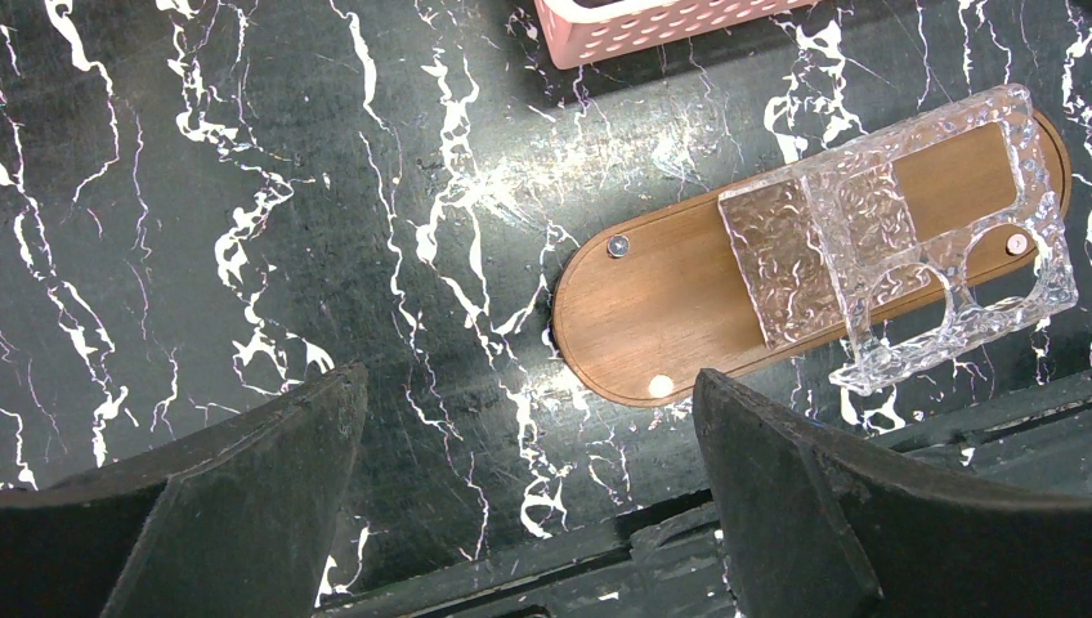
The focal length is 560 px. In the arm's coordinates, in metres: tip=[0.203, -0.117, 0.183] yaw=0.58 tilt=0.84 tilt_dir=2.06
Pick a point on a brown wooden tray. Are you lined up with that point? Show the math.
Brown wooden tray: at (653, 312)
Where the gripper would land if lowered vertically: (501, 333)
Offset right in the picture ≈ 0.079 m
Offset up in the picture ≈ 0.014 m
Picture right, in the arm's axes = (cos(yaw), sin(yaw)) = (cos(0.58), sin(0.58)) = (0.836, 0.548)
Picture up, in the arm's axes = (-sin(yaw), cos(yaw)) = (-0.548, 0.836)
Move = offset right × picture right + offset up × picture up = 0.079 × (0.836, 0.548) + 0.014 × (-0.548, 0.836) = (0.058, 0.055) m
New position = tip + move = (0.203, -0.117) + (0.058, 0.055) = (0.261, -0.062) m
Length of the move = √(0.058² + 0.055²) = 0.080 m
Lined up (within 0.02 m)? 0.080 ≥ 0.02, so no
